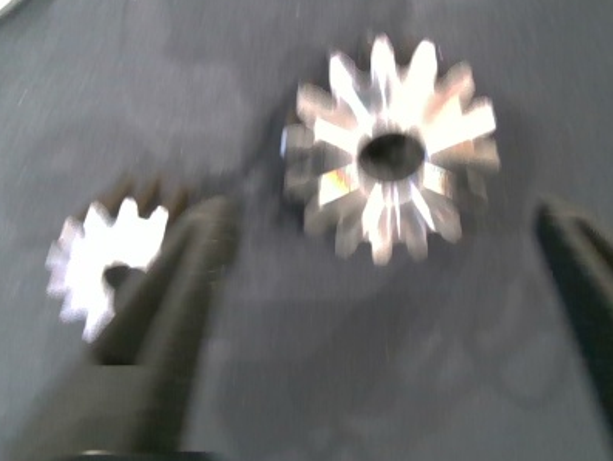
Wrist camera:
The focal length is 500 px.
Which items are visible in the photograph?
Two metal gears and dark gripper fingers
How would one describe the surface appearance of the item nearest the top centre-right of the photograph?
It has a shiny metallic finish with bright reflections along its radiating teeth.
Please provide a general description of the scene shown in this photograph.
Two shiny metal gears rest on a dark grey surface, one toward the upper right and the other at the left. Dark, blurry gripper fingers extend into view from the lower left and the right edge. The finger on the left partly covers the gear on that side.
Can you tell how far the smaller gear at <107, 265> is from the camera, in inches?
5.1 in
